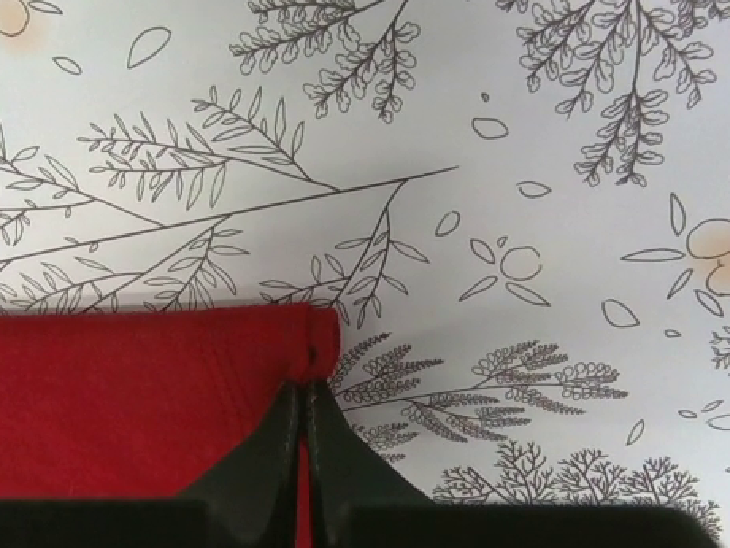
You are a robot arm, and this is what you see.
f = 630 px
**What's the range from the camera to the shirt at (40, 401)?
Options: 152 mm | 332 mm**
152 mm

**Give the depth of the spot at (595, 294) relative to the camera.
Options: 137 mm | 73 mm**
137 mm

**How far off is the spot at (262, 69) from whoever took this picture?
Options: 124 mm | 201 mm**
124 mm

**Guess how far the spot at (197, 234) is from the lens.
Options: 287 mm | 138 mm**
138 mm

**Please tell me the depth of the spot at (203, 0) as seen from the camera.
Options: 210 mm | 367 mm | 120 mm**
120 mm

**Ranking the spot at (368, 459) and the spot at (540, 137) by distance from the camera, which comes out farther?
Options: the spot at (540, 137) | the spot at (368, 459)**
the spot at (540, 137)

